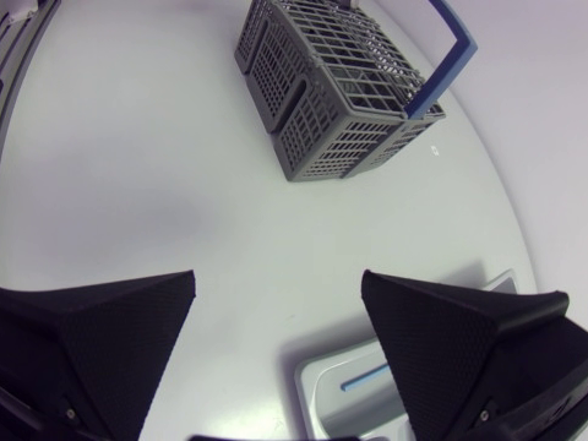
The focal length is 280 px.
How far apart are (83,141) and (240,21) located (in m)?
0.317

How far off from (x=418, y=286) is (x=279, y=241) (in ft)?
0.627

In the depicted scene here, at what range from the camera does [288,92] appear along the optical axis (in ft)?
0.781

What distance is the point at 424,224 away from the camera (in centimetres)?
34.8

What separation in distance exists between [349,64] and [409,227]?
8.37 inches

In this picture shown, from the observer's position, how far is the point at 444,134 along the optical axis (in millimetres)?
472

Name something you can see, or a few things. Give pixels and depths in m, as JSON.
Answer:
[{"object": "basket", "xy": [328, 85], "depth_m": 0.186}]

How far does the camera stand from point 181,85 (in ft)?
0.907

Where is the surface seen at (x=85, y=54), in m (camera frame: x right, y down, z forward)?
(-0.270, -0.213, 0.236)

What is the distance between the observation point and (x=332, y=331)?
0.246 m

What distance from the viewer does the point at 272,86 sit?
0.262 meters

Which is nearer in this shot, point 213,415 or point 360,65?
point 213,415

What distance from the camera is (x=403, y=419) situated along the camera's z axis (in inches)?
7.63

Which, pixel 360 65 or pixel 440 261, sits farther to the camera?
pixel 440 261

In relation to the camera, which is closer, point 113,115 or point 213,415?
point 213,415

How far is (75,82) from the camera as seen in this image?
0.221 meters

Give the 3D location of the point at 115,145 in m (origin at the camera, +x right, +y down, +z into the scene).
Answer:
(-0.172, -0.071, 0.223)

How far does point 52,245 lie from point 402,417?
0.344m
